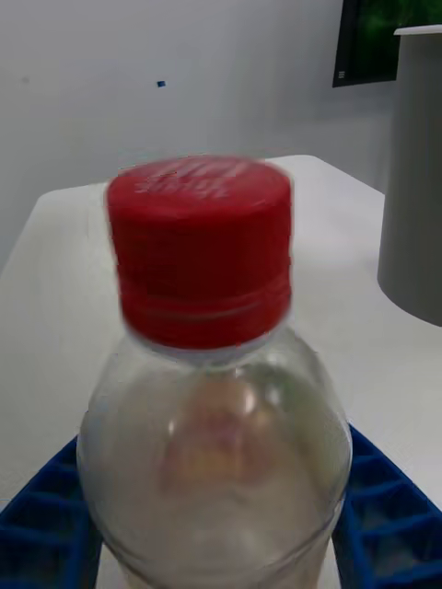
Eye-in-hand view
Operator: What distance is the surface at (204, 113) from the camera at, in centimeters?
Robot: 153.8 cm or so.
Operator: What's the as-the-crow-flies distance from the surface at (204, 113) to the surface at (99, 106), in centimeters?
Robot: Close to 42.9 cm.
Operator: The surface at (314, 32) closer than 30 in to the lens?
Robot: Nope.
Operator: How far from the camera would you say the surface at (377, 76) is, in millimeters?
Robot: Approximately 1299 mm.
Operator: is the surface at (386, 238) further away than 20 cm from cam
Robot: Yep.
